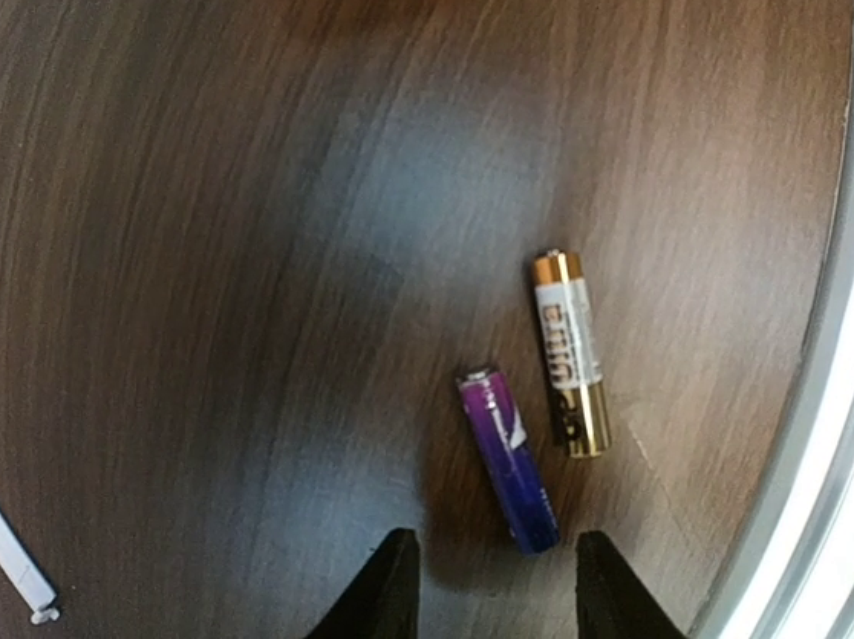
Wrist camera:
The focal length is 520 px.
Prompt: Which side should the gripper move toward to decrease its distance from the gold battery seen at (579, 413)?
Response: right

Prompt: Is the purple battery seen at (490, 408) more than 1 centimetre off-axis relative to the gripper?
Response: yes

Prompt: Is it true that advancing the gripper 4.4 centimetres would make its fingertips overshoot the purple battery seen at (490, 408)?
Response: yes

